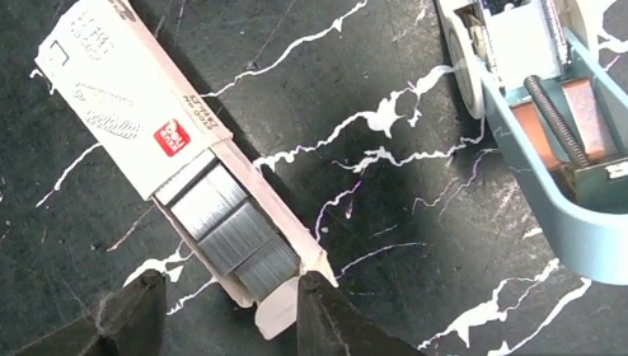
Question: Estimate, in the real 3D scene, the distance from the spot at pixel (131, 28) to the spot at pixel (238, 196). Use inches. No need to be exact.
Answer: Around 2 in.

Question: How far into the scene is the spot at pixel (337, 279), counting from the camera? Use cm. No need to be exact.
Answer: Roughly 17 cm from the viewpoint.

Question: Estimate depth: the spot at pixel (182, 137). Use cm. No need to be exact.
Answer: About 15 cm.

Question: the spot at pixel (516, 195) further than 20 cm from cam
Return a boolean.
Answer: False

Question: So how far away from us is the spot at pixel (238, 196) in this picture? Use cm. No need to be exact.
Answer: About 16 cm.

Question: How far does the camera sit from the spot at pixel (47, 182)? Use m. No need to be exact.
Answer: I'd say 0.18 m.

